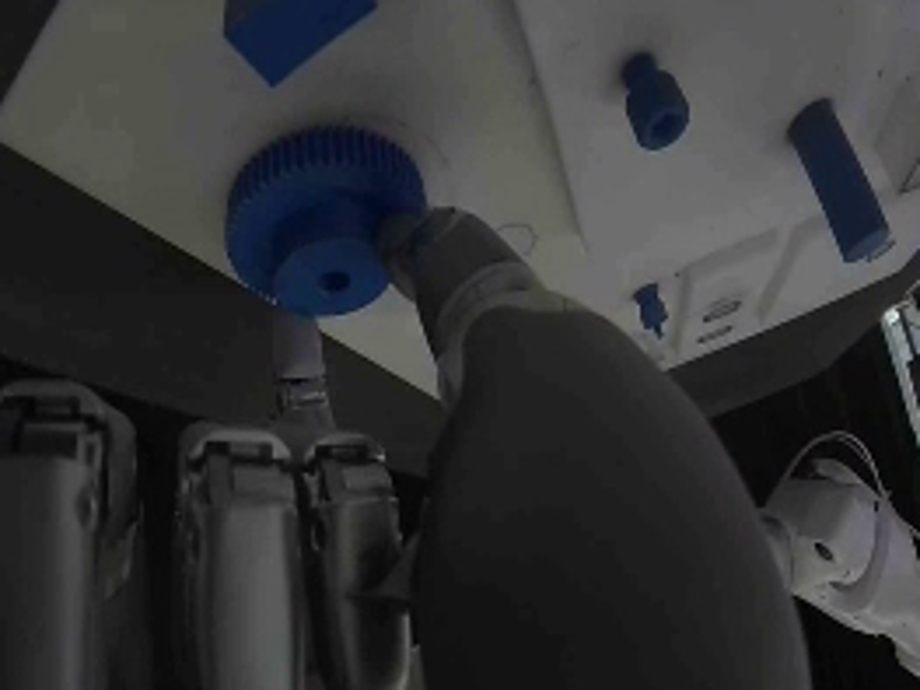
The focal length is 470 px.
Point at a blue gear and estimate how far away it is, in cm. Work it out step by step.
Pixel: (306, 215)
Edges: (238, 175), (376, 244)
Apparent size = sqrt((376 - 238)^2 + (244 - 175)^2) = 154 px
Real size ≈ 3.9 cm
Depth = focal length * real size / apparent size = 470 * 3.9 / 154 = 11.9 cm
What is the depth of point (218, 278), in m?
0.16
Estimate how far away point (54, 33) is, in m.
0.07
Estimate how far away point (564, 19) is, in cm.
7.9
